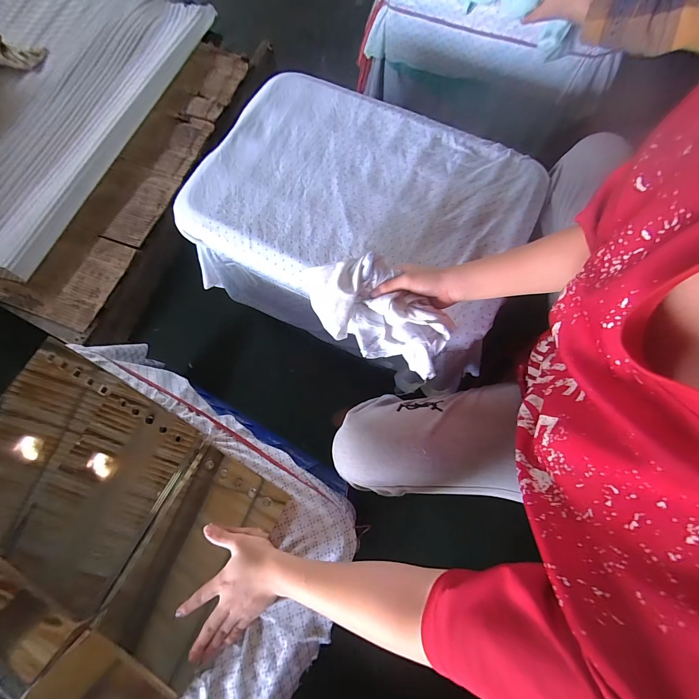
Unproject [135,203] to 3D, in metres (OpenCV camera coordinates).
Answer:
(-0.609, -0.415, 0.894)

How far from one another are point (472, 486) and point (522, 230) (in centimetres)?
43.6

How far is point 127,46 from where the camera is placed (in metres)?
1.015

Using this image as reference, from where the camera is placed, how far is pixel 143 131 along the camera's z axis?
3.135ft

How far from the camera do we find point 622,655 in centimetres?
15.4

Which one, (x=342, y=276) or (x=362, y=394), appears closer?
(x=342, y=276)

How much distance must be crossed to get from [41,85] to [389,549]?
173.4cm

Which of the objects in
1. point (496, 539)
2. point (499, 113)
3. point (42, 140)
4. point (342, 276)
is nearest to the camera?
point (342, 276)

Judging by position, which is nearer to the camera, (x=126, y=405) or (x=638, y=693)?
(x=638, y=693)

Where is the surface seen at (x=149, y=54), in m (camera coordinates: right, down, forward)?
(-0.641, -0.945, 1.006)

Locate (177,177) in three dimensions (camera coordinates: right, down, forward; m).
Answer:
(-0.500, -0.500, 0.914)

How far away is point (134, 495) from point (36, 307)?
26.85 inches

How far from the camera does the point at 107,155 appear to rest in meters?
0.952

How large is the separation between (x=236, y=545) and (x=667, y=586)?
42.2cm

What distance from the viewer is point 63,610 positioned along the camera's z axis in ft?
1.335

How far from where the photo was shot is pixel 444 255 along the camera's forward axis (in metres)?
0.545

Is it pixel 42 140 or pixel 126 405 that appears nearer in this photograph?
pixel 126 405

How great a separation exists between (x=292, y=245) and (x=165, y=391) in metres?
0.325

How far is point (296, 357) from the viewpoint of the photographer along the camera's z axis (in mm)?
839

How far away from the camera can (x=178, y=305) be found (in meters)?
0.858

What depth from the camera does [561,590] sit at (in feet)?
0.613

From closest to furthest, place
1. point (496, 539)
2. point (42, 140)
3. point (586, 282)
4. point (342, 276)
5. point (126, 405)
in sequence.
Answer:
1. point (586, 282)
2. point (342, 276)
3. point (126, 405)
4. point (496, 539)
5. point (42, 140)

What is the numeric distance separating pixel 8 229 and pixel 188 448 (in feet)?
2.993
